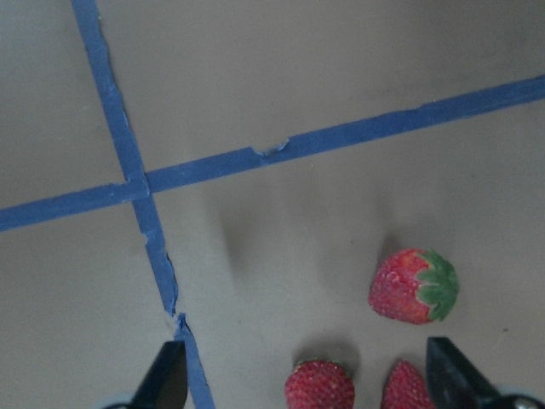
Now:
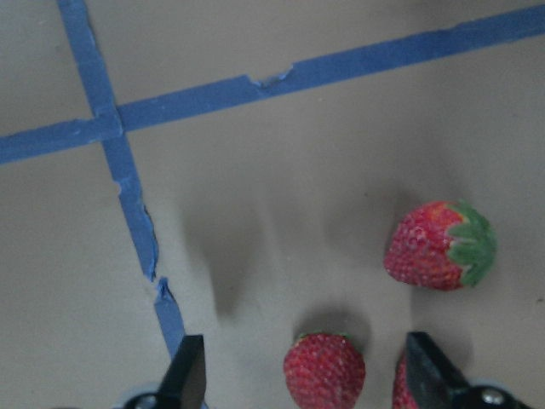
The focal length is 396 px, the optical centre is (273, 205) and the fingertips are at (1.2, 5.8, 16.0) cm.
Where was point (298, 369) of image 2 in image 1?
[296, 392]
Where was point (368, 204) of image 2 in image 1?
[354, 250]
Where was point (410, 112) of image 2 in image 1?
[387, 175]
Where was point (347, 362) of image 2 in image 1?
[339, 386]
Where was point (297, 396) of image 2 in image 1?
out of view
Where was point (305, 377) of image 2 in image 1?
[302, 398]
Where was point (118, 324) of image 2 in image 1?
[143, 353]
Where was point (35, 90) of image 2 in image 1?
[78, 161]
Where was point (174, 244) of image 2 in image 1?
[192, 286]
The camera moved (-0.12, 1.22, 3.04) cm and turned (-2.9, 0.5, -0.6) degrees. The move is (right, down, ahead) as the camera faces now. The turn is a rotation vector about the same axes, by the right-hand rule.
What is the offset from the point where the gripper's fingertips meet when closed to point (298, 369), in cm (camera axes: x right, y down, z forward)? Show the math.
In image 1: (296, 392)
Lens distortion: small
With the camera's turn undone = (296, 392) rotated by (2.9, -0.5, 0.6) degrees = (290, 368)
Disparity in x = 290 - 298 = -8 px, too small to triangulate
Depth by eye ≈ 14.6 cm
Right of the camera = (x - centre x) × depth / focal length = (298 - 273) × 14.6 / 396 = 0.9 cm
Down from the camera = (y - centre y) × depth / focal length = (369 - 205) × 14.6 / 396 = 6.0 cm
Offset = (right, down, depth) - fingertips = (0.9, 6.0, 14.6) - (1.2, 5.8, 16.0) = (-0.3, 0.2, -1.4) cm
Between the fingers? yes
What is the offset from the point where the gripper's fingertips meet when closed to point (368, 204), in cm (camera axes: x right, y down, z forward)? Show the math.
In image 1: (354, 250)
Lens distortion: small
With the camera's turn undone = (354, 250) rotated by (2.9, -0.5, 0.6) degrees = (350, 231)
Disparity in y = 231 - 204 = 27 px
Pixels from centre = 231 - 205 = 26 px
Depth = (focal length × move down - pixels from centre × move ahead) / disparity = (396 × 1.22 - 26 × 3.04) / 27 = (483.12 - 79.04) / 27 = 404.08 / 27 = 15.0 cm
Right of the camera = (x - centre x) × depth / focal length = (368 - 273) × 15.0 / 396 = 3.6 cm
Down from the camera = (y - centre y) × depth / focal length = (204 - 205) × 15.0 / 396 = 0.0 cm
Offset = (right, down, depth) - fingertips = (3.6, 0.0, 15.0) - (1.2, 5.8, 16.0) = (2.4, -5.8, -1.0) cm
Between the fingers? no
